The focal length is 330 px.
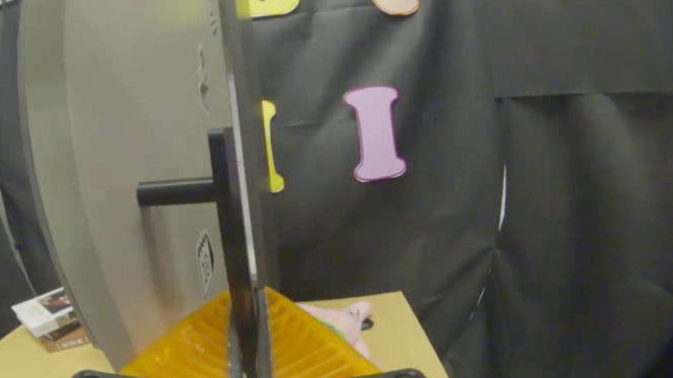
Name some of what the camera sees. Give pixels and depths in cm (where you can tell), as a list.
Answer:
- pink shoe (344, 320): 68.3 cm
- grey shoe cabinet door (114, 130)
- small printed box (49, 314): 53.5 cm

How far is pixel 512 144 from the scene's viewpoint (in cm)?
96.2

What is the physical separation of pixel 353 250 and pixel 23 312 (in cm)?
101.4

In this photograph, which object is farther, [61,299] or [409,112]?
[409,112]

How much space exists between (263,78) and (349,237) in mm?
614

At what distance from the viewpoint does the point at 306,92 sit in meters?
0.920

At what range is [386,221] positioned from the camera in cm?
106.1

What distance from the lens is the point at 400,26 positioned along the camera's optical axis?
35.96 inches

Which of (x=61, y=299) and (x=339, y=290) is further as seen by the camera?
(x=339, y=290)

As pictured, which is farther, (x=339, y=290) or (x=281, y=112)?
(x=339, y=290)

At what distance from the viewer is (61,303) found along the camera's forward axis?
59.4 cm

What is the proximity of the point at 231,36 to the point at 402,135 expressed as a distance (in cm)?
70.2

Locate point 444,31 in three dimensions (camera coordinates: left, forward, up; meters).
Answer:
(-0.388, 0.932, 0.562)

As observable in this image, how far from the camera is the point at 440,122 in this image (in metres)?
1.002

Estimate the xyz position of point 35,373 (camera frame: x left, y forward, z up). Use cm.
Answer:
(65.4, 41.5, -54.5)

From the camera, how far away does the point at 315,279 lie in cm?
107.7

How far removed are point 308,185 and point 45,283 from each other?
1100 mm

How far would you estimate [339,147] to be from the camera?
3.183 feet
